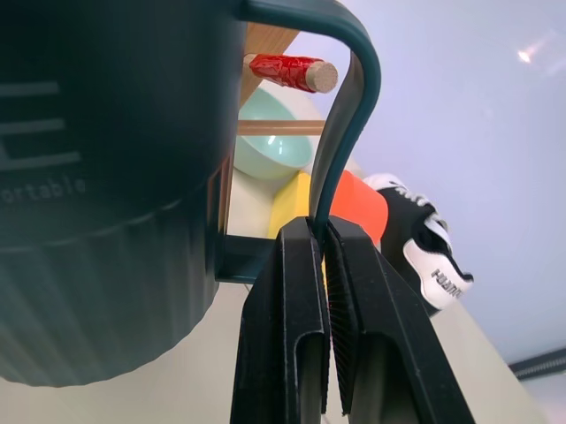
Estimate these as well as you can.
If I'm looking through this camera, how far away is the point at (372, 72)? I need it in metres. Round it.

around 0.06m

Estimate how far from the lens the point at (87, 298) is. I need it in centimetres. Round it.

around 8cm

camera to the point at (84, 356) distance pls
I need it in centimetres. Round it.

around 9cm

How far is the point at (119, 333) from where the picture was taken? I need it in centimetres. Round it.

around 9cm

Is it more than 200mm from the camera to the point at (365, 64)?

no

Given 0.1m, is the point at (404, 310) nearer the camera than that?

yes

